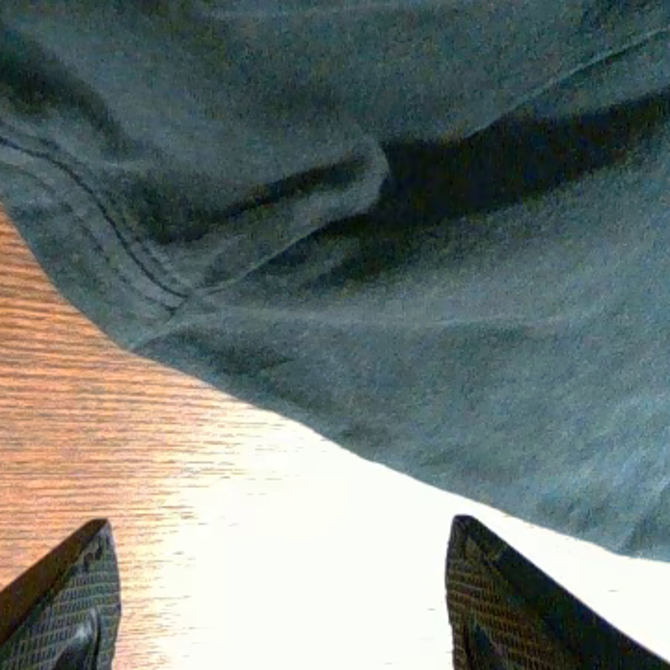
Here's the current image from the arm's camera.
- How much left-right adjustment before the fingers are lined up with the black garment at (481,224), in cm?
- Roughly 4.6 centimetres to the right.
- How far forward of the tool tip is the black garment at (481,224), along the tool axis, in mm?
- Still 67 millimetres.
